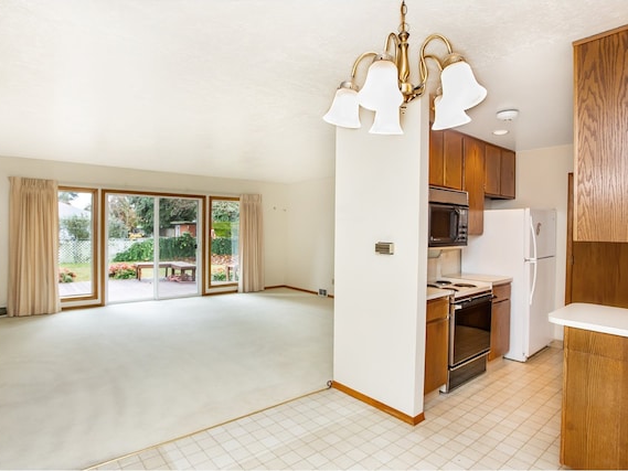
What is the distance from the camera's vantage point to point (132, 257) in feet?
20.8

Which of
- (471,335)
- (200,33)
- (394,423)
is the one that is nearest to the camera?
(200,33)

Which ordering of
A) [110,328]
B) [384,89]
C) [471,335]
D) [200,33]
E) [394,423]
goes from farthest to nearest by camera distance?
[110,328] → [471,335] → [394,423] → [200,33] → [384,89]

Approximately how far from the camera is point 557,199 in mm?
4399

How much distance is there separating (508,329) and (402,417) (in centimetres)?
191

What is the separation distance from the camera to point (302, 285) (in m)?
7.79

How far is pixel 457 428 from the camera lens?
250cm

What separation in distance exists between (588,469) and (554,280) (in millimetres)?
2820

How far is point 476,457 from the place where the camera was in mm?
2179

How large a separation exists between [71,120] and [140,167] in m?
2.64

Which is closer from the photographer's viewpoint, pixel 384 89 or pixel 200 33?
pixel 384 89

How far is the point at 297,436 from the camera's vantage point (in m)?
2.36

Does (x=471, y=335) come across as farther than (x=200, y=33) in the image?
Yes

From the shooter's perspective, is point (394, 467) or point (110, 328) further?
point (110, 328)

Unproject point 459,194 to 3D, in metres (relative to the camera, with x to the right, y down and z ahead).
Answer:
(1.39, -0.39, 3.50)

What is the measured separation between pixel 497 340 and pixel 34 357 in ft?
15.4

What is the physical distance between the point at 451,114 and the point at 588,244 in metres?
3.66

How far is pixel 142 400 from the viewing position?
2.81m

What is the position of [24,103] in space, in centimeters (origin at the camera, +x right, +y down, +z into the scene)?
(-244, -112, 297)

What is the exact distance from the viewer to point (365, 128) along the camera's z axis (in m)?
2.84

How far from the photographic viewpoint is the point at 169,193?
6.60m

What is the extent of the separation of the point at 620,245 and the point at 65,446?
4.85 meters

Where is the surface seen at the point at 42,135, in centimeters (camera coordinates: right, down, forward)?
(-308, -114, 399)
